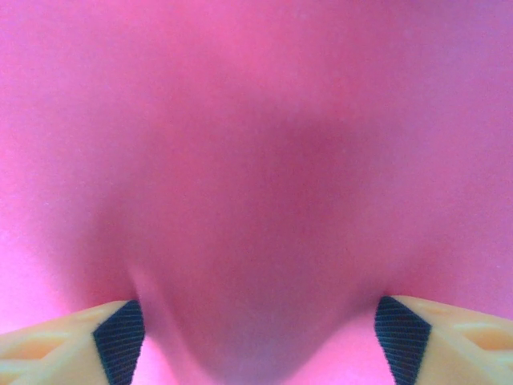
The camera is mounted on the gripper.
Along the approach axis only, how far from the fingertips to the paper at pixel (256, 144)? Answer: 0.5 centimeters
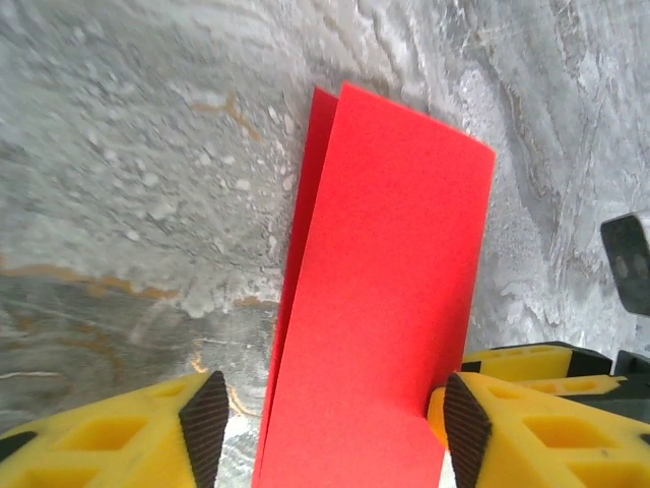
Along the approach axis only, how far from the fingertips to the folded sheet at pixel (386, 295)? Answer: 4.9 centimeters
